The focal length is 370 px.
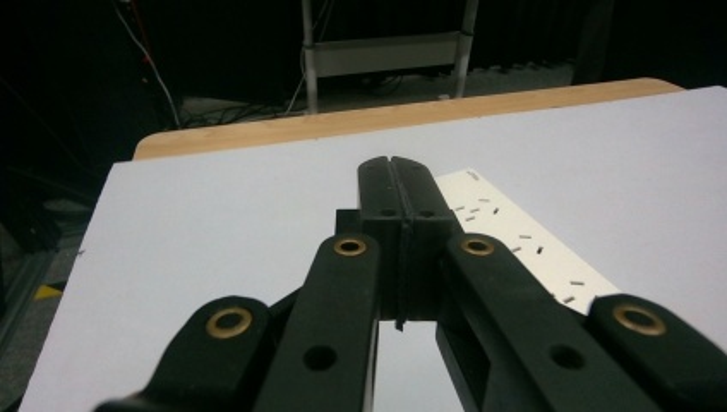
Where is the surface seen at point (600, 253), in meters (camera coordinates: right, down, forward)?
(0.181, 0.036, 0.281)

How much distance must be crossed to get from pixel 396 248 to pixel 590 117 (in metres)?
0.49

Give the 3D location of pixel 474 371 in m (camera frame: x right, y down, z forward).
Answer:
(0.021, 0.032, 0.072)

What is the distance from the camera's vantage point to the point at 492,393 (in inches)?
2.40

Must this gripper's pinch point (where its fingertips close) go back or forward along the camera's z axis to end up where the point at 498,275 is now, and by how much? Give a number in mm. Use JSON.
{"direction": "back", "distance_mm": 42}

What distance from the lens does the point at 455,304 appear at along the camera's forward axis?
79 mm

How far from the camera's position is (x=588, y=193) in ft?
1.13

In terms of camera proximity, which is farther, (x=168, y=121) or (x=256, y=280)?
(x=168, y=121)

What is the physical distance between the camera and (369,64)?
73.10 inches

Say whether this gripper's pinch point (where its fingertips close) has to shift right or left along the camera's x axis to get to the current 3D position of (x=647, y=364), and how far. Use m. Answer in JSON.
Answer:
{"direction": "right", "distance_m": 0.030}

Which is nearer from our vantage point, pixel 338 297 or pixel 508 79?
pixel 338 297

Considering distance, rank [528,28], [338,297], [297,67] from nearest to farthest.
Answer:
[338,297], [297,67], [528,28]

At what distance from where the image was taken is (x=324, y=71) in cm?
183.9

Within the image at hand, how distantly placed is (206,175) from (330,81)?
230.1 centimetres

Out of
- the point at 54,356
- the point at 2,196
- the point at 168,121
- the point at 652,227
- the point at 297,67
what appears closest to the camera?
the point at 54,356

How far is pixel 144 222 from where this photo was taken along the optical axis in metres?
0.30

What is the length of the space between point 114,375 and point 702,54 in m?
1.35

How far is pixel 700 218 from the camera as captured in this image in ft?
1.03

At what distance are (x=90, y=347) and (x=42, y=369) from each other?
0.077 feet

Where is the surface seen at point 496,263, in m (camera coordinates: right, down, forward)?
(0.026, 0.011, 0.074)

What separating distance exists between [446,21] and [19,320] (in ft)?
7.31

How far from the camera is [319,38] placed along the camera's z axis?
1958mm

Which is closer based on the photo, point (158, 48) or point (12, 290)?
point (12, 290)

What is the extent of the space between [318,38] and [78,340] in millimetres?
1980

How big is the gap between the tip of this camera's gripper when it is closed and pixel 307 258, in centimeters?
17.5

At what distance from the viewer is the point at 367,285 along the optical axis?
0.07 meters

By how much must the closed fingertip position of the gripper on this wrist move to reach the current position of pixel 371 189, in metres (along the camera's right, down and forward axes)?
(-0.008, -0.006, -0.011)
